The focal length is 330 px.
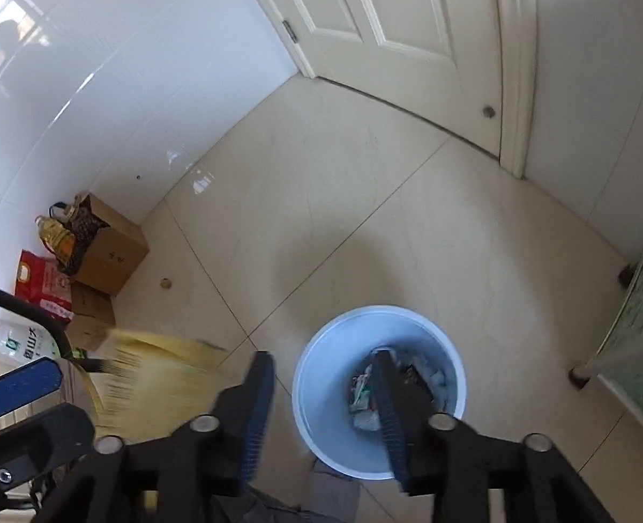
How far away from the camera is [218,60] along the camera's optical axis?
3.549ft

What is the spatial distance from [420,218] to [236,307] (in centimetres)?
56.7

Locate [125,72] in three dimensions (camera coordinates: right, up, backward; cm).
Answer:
(-68.7, 67.7, -87.6)

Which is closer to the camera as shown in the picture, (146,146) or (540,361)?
(540,361)

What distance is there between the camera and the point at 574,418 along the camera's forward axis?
19.64 inches

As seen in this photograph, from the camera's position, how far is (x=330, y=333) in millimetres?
524

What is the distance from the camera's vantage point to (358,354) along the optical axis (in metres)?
0.623

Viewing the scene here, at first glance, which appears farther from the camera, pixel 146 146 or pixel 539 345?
pixel 146 146

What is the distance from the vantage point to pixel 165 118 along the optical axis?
1096 mm

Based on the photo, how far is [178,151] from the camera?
1224mm

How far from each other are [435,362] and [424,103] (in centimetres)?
74.3

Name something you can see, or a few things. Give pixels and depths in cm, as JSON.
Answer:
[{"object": "brown cardboard box", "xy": [110, 249], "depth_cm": 104.6}]

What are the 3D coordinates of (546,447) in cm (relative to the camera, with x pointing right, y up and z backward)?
(6.0, -4.8, -6.2)

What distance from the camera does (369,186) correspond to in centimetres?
93.2

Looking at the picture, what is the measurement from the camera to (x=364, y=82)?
104.4cm

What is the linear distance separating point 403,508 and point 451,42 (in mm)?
1044

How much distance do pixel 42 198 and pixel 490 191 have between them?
1517 mm

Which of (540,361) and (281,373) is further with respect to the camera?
(281,373)
